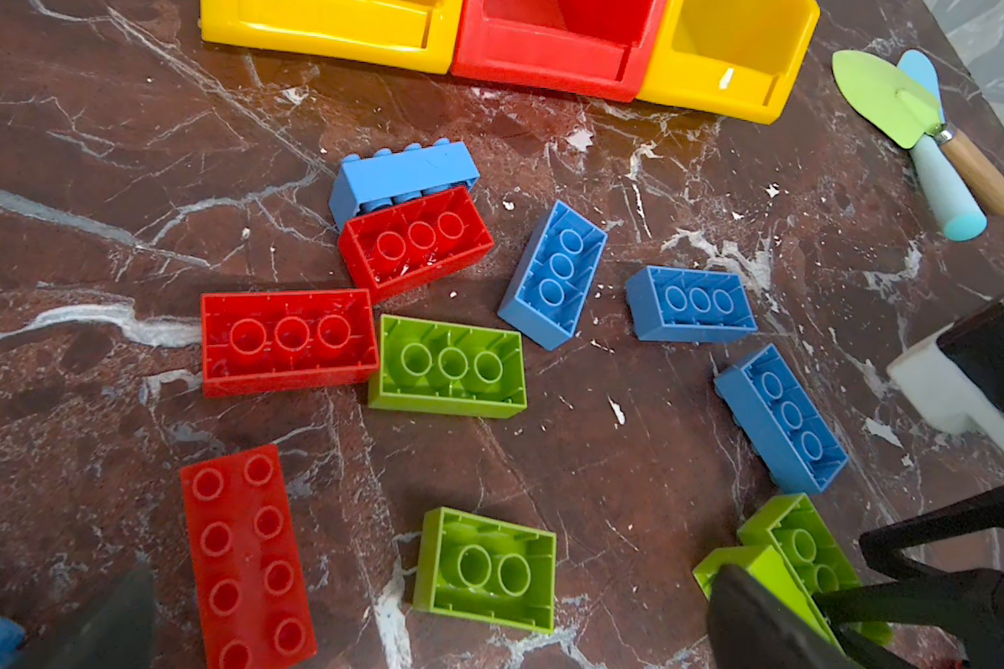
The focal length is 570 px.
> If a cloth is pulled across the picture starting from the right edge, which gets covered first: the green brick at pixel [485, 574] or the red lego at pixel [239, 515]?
the green brick
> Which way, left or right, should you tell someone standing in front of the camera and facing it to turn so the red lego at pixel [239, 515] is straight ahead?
right
